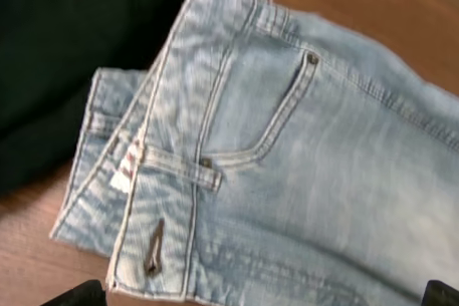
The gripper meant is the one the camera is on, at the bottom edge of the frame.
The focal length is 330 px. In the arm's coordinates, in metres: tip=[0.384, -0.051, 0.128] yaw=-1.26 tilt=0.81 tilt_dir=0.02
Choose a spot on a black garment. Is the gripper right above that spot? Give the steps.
Black garment: pixel (28, 45)
Where the gripper would land: (212, 289)
Gap right in the image ≈ -0.122 m
Gap up in the image ≈ 0.140 m
Image right, in the arm's axes = (cos(yaw), sin(yaw)) = (cos(-1.26), sin(-1.26)) = (0.306, -0.952)
Image up, in the arm's axes = (-sin(yaw), cos(yaw)) = (0.952, 0.306)
Move = gap right × image right + gap up × image up = -0.122 × (0.306, -0.952) + 0.140 × (0.952, 0.306) = (0.096, 0.159) m
Goal = tip + move = (0.384, -0.051) + (0.096, 0.159) = (0.480, 0.108) m
Distance to move = √(0.096² + 0.159²) = 0.186 m
Lined up (within 0.02 m)? 0.186 ≥ 0.02, so no
